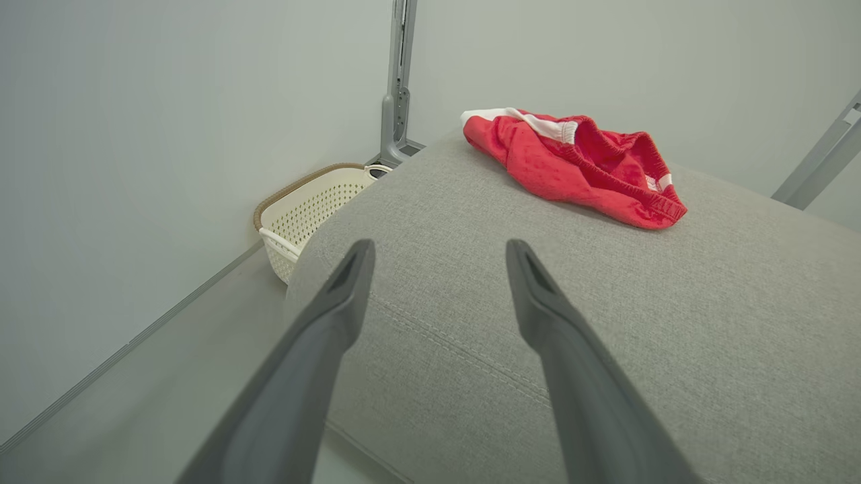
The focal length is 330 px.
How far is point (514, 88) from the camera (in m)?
0.854
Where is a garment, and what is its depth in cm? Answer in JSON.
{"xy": [581, 165], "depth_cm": 34.5}
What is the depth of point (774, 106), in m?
0.627
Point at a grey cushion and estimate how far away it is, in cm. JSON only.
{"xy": [718, 298], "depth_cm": 27.2}
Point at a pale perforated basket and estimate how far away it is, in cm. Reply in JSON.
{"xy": [297, 209], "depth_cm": 68.3}
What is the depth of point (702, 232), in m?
0.336
